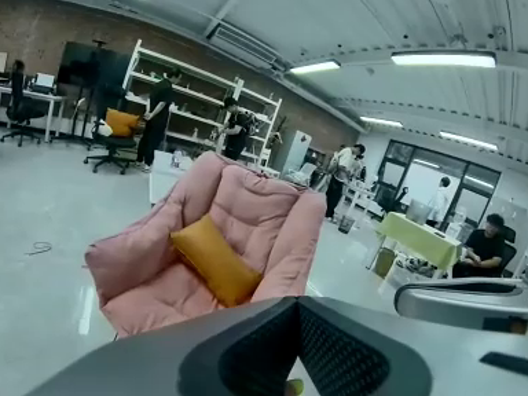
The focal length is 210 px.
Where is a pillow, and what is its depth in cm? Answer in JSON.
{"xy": [213, 259], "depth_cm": 69.1}
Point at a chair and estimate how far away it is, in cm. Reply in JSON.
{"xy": [136, 264], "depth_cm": 53.2}
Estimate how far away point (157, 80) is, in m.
2.964
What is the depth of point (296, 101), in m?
5.111
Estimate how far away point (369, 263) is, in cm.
256.5
